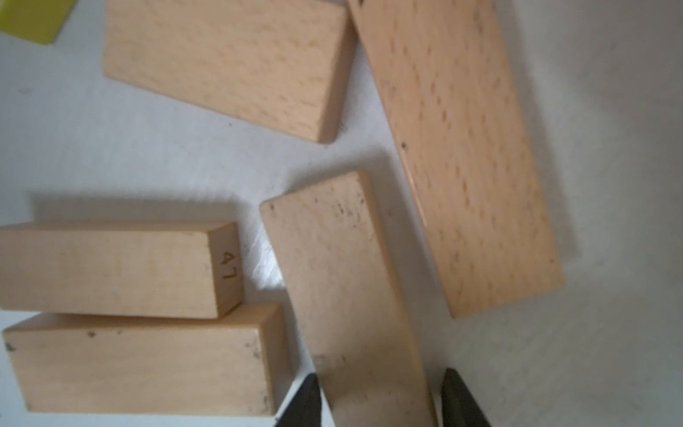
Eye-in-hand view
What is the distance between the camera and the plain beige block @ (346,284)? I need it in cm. About 8.2 centimeters
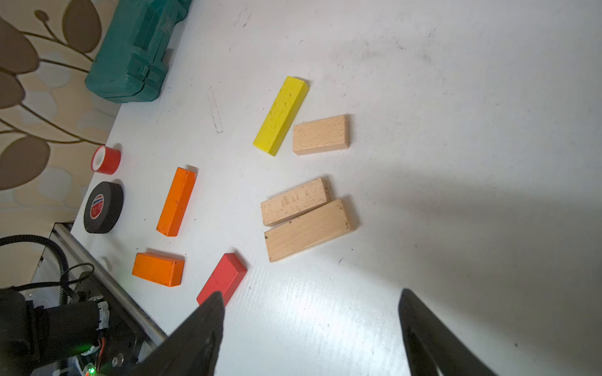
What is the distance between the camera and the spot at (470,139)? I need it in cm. About 17.4 centimeters
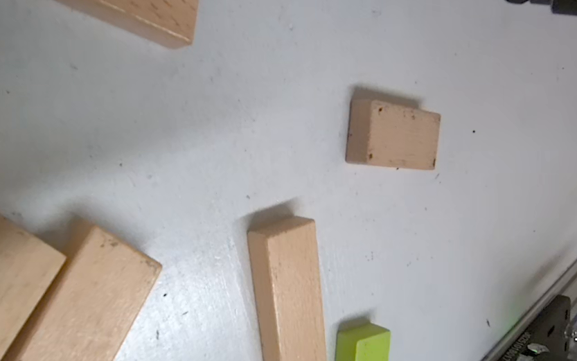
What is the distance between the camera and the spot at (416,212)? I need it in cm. About 28.1 centimeters
